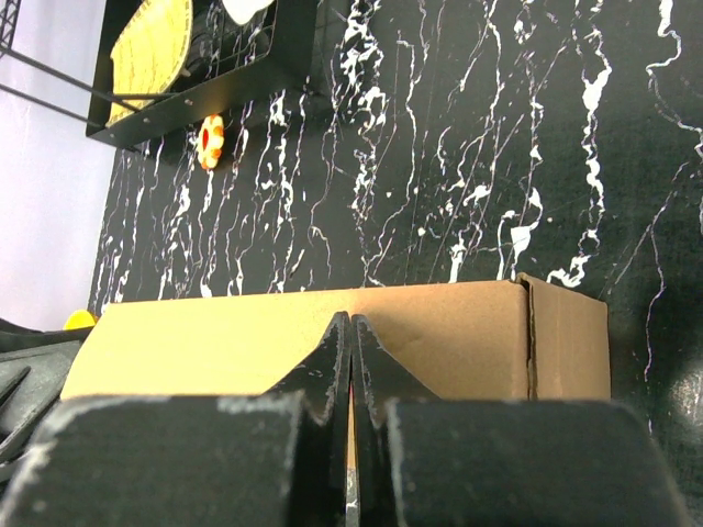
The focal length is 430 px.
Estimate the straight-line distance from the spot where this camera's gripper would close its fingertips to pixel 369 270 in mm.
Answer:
230

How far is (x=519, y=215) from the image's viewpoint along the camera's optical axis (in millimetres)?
307

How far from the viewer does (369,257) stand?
0.379 m

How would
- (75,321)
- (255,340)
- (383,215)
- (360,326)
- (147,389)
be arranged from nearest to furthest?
(360,326) < (255,340) < (147,389) < (383,215) < (75,321)

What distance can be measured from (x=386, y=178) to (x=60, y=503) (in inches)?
14.42

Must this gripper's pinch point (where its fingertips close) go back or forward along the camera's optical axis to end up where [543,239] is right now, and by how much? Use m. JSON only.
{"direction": "forward", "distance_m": 0.146}

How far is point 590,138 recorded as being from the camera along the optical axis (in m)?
0.285

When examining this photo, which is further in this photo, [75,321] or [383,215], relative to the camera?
[75,321]

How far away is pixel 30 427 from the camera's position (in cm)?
25.1

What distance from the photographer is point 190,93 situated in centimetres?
46.3

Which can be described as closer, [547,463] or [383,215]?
[547,463]

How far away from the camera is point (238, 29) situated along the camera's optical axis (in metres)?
0.546

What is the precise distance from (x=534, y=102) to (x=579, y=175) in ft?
0.217

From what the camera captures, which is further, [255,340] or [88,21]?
[88,21]

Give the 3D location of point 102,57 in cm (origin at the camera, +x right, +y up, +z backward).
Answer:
(-38.2, 31.8, -64.2)

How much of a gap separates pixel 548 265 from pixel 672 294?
0.233ft

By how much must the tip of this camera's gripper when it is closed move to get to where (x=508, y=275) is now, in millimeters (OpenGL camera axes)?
(110, 15, -157)

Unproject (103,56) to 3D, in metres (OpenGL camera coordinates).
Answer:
(-0.381, 0.320, -0.642)

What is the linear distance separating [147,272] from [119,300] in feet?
0.280

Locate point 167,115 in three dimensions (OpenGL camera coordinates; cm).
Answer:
(-23.1, 18.7, -52.4)

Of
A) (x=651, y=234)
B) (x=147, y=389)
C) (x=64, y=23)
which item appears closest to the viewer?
(x=147, y=389)

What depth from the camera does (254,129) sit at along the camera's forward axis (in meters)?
0.500

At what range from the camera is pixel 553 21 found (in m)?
0.310

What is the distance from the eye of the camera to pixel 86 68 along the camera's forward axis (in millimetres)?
689

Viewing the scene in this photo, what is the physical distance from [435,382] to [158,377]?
0.139 meters

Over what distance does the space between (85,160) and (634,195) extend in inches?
30.22

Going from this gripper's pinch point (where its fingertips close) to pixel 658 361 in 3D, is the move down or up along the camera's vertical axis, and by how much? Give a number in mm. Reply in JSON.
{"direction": "down", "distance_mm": 35}
